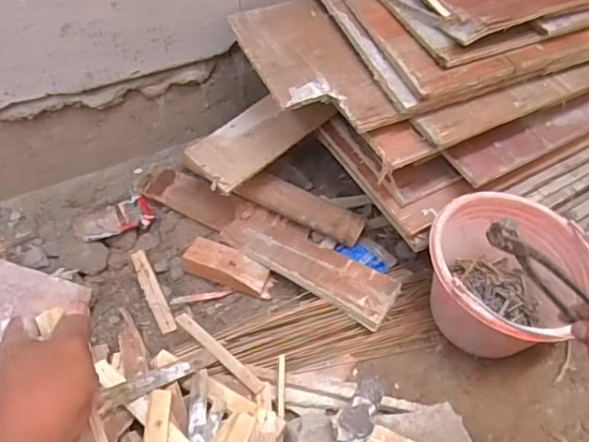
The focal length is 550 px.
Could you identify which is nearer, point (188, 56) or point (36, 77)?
point (36, 77)

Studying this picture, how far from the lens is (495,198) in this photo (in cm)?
87.3

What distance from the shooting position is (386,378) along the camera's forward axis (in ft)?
2.767

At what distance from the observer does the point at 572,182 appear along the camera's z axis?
3.298 ft

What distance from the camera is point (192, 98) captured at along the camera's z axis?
1029mm

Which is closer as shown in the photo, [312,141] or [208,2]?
[208,2]

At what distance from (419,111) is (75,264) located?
23.75 inches

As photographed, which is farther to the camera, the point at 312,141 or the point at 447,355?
the point at 312,141

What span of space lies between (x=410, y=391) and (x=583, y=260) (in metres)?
0.331

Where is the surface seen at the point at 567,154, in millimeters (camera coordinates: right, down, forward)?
(495, -121, 970)

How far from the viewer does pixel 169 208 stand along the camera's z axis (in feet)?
3.327

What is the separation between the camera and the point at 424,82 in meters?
0.769

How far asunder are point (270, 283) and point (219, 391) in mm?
252

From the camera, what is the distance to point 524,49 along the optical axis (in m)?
0.821

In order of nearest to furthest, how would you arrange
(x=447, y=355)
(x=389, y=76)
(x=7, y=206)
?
(x=389, y=76), (x=447, y=355), (x=7, y=206)

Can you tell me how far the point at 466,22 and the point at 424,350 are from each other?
505mm

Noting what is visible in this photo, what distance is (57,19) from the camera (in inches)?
31.47

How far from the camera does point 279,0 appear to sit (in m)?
0.956

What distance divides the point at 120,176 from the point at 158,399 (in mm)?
517

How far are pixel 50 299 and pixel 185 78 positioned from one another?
43.0 cm

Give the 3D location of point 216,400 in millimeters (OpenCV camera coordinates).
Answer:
(-98, 229, 717)

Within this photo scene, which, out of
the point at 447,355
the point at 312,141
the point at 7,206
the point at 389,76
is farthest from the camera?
the point at 312,141

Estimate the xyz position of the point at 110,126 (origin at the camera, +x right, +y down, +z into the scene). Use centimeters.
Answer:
(-32.0, -16.5, 98.6)
